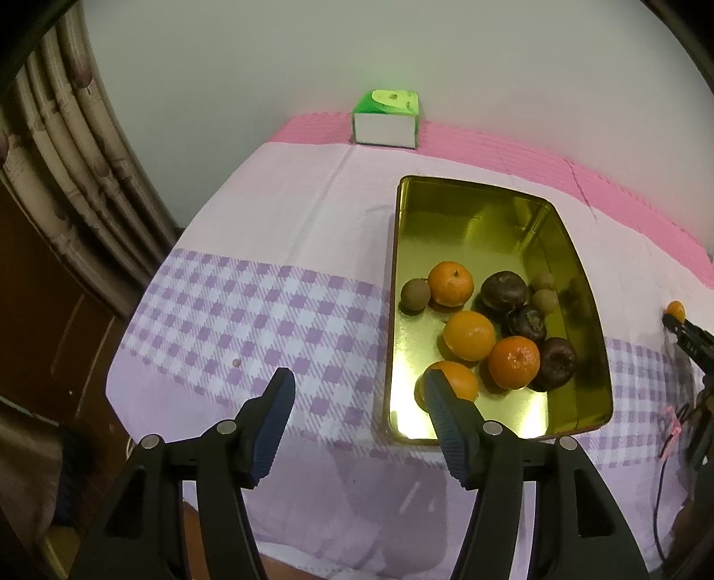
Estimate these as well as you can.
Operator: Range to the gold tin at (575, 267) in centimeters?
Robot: 19.3 cm
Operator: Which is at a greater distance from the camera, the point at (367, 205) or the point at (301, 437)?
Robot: The point at (367, 205)
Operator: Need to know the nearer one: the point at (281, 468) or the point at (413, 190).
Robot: The point at (281, 468)
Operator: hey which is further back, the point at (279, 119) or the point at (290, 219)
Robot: The point at (279, 119)
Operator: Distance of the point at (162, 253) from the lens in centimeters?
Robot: 87.5 cm
